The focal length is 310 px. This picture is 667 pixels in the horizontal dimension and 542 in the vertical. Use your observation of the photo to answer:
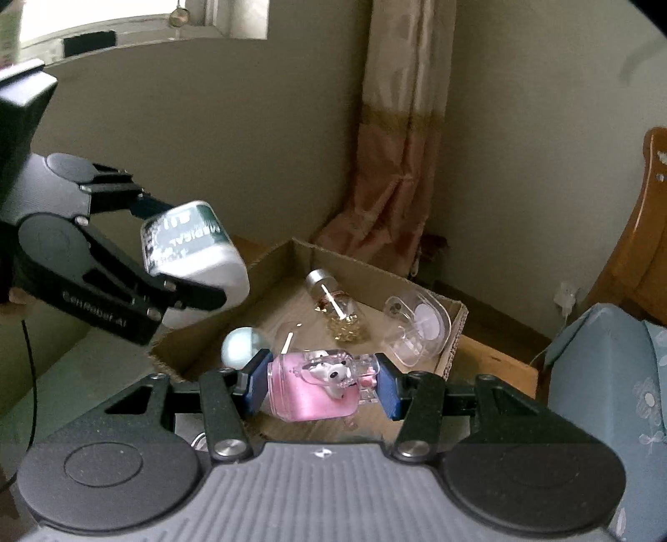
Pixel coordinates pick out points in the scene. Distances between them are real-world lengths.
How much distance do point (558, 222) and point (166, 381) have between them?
116.3cm

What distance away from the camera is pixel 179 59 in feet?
1.093

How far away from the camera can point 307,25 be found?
48.1 cm

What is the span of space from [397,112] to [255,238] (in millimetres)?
471

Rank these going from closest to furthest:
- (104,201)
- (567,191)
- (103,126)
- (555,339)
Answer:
(104,201) < (103,126) < (567,191) < (555,339)

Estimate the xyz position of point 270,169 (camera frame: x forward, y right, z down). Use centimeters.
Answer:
(63.4, -11.2, -25.2)

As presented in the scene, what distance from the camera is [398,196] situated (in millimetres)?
828

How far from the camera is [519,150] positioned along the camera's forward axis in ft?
2.615

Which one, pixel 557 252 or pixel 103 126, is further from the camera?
pixel 557 252

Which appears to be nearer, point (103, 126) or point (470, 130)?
point (103, 126)

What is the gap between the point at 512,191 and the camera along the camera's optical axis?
0.883 meters

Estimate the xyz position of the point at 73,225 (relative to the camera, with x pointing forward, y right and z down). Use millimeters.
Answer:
(121, -130, -31)

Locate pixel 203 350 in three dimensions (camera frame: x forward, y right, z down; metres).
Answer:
(0.331, -0.136, 0.073)

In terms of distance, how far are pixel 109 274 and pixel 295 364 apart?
95 mm

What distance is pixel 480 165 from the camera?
908mm

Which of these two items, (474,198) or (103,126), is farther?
(474,198)

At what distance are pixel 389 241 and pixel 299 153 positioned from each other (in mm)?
373

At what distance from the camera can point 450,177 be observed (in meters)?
0.993

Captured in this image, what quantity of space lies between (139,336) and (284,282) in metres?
0.312

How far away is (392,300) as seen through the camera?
36.7 cm

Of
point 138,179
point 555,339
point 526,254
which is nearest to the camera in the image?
point 138,179

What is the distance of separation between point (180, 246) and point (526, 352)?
1.322m

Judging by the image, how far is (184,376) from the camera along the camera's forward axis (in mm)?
308
